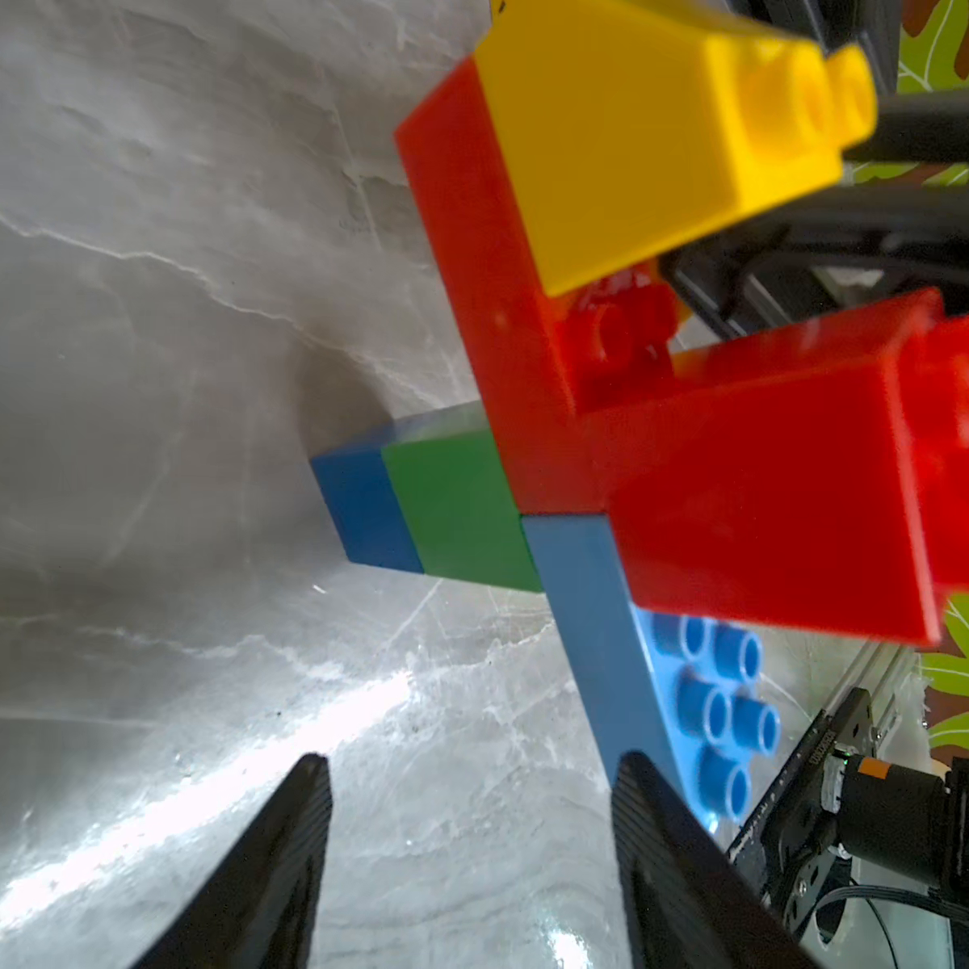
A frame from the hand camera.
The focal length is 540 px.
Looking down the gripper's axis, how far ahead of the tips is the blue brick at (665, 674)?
Still 0.4 inches.
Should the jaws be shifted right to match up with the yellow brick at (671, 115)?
Yes
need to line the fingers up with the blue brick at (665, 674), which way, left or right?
Going by the photo, right.
